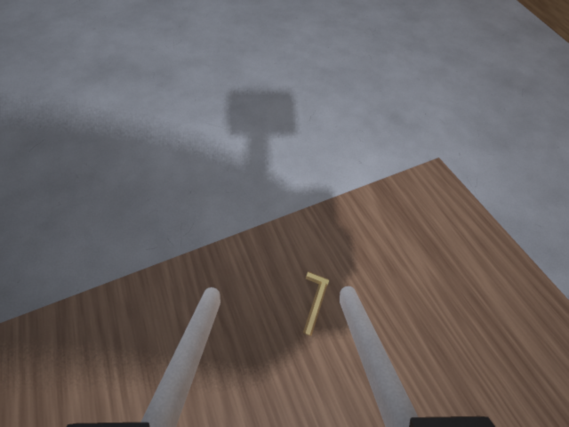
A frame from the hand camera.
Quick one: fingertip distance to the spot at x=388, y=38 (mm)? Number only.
327
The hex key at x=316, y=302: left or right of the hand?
right
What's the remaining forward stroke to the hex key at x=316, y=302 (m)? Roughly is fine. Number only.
0.03
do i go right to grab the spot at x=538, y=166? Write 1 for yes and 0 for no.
1
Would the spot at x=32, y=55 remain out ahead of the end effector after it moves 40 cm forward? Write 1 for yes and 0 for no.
0
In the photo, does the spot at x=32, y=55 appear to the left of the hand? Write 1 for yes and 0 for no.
1
